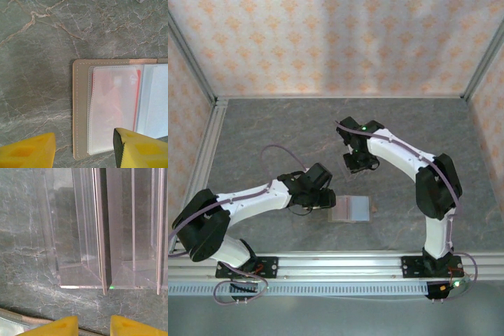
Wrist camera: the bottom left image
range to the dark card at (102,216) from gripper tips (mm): 56
